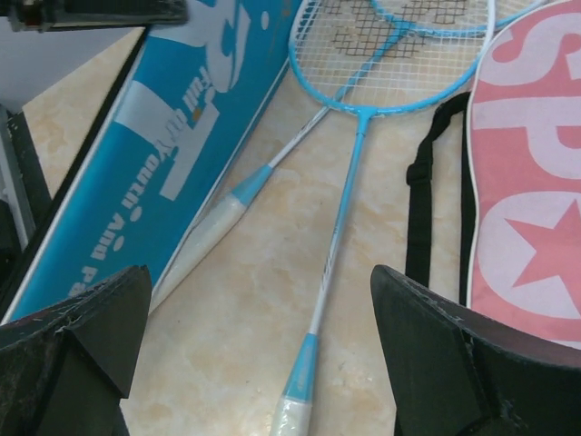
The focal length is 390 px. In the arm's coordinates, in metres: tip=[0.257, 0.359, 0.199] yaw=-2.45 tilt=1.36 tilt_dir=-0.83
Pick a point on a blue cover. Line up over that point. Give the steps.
Blue cover: at (210, 68)
Where the gripper would land: (319, 351)
Gap right in the picture ~ -0.054 m
Gap up in the picture ~ 0.186 m
Picture right, in the arm's axes = (cos(yaw), sin(yaw)) = (cos(-2.45), sin(-2.45)) = (-0.770, -0.638)
Picture up, in the arm's axes = (-sin(yaw), cos(yaw)) = (0.638, -0.770)
Move = gap right * picture right + gap up * picture up = -0.054 * (-0.770, -0.638) + 0.186 * (0.638, -0.770) = (0.160, -0.109) m
Goal = tip + move = (0.257, 0.359) + (0.160, -0.109) = (0.417, 0.250) m
Length of the move = sqrt(0.160**2 + (-0.109)**2) = 0.194 m
Lined up to begin with (within 0.02 m)? 0.194 >= 0.02, so no
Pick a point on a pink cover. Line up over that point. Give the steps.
Pink cover: at (560, 120)
Where the gripper would land: (319, 351)
Gap right in the picture ~ 0.202 m
Gap up in the picture ~ 0.158 m
Picture right, in the arm's axes = (cos(yaw), sin(yaw)) = (cos(-2.45), sin(-2.45)) = (-0.770, -0.638)
Picture up, in the arm's axes = (-sin(yaw), cos(yaw)) = (0.638, -0.770)
Move = gap right * picture right + gap up * picture up = 0.202 * (-0.770, -0.638) + 0.158 * (0.638, -0.770) = (-0.055, -0.251) m
Goal = tip + move = (0.257, 0.359) + (-0.055, -0.251) = (0.202, 0.108) m
Length of the move = sqrt((-0.055)**2 + (-0.251)**2) = 0.257 m
Lined up to begin with (within 0.02 m)? 0.257 >= 0.02, so no
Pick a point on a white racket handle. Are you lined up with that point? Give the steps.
White racket handle: at (226, 213)
Where the gripper would land: (319, 351)
Gap right in the picture ~ -0.079 m
Gap up in the picture ~ 0.128 m
Picture right, in the arm's axes = (cos(yaw), sin(yaw)) = (cos(-2.45), sin(-2.45)) = (-0.770, -0.638)
Picture up, in the arm's axes = (-sin(yaw), cos(yaw)) = (0.638, -0.770)
Move = gap right * picture right + gap up * picture up = -0.079 * (-0.770, -0.638) + 0.128 * (0.638, -0.770) = (0.142, -0.048) m
Goal = tip + move = (0.257, 0.359) + (0.142, -0.048) = (0.399, 0.311) m
Length of the move = sqrt(0.142**2 + (-0.048)**2) = 0.150 m
Lined up (within 0.02 m)? 0.150 >= 0.02, so no
